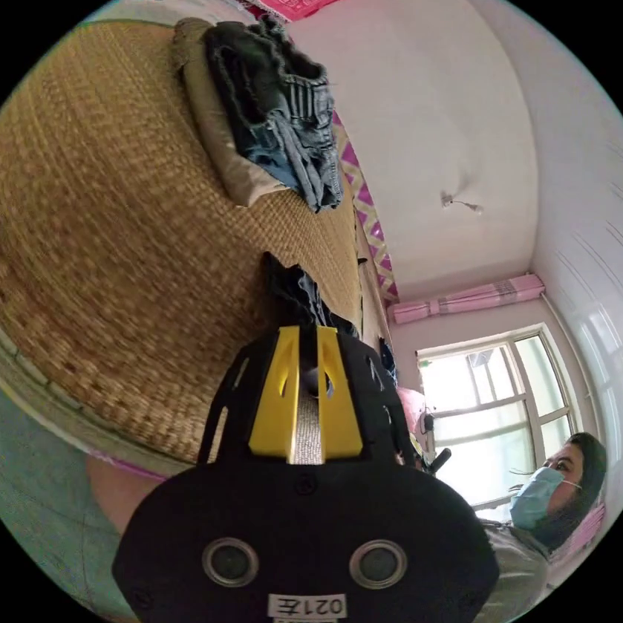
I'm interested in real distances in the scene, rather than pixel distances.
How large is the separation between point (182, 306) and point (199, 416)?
8.0cm

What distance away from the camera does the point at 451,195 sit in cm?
171.9

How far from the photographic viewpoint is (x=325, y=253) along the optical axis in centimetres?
51.5

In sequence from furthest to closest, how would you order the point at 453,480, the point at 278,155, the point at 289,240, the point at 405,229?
1. the point at 405,229
2. the point at 453,480
3. the point at 289,240
4. the point at 278,155

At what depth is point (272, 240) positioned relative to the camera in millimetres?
290

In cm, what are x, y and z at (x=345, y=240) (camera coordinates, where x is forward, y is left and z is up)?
(81.9, -13.8, 28.6)

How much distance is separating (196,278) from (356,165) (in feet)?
7.10

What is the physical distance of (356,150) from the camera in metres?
1.63

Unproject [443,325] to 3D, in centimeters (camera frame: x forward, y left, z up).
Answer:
(230.9, -165.0, -15.7)

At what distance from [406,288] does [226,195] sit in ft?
9.26

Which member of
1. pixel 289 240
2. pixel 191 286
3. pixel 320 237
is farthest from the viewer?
pixel 320 237

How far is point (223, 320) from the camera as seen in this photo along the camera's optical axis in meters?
0.17

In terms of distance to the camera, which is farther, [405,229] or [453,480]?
[405,229]

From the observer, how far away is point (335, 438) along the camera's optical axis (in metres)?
0.06

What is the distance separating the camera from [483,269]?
218.3 centimetres

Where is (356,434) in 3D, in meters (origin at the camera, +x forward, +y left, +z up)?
(0.063, -0.015, -0.042)

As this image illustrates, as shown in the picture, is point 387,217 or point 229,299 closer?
point 229,299

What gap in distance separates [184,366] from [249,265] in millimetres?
140

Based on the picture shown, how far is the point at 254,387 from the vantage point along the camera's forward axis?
0.263 ft

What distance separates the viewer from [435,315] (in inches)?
95.56

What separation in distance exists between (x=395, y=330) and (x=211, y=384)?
8.792ft

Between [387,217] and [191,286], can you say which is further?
[387,217]

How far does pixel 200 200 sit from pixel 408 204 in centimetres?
231.3
